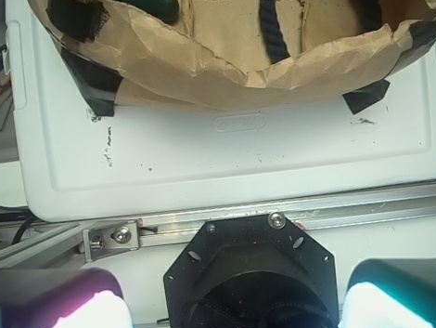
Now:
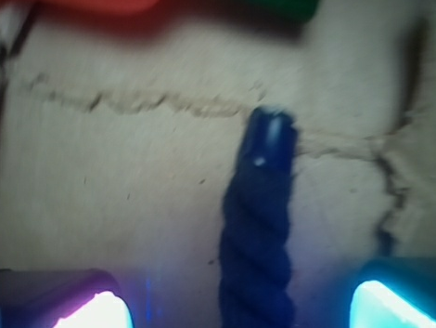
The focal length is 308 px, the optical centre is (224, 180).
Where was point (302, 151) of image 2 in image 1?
out of view
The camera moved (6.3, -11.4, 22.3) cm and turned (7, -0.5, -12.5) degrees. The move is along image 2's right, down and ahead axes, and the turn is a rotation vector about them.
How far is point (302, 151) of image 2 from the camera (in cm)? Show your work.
Same point in image 1: out of view, so can't triangulate
Depth: about 7.8 cm
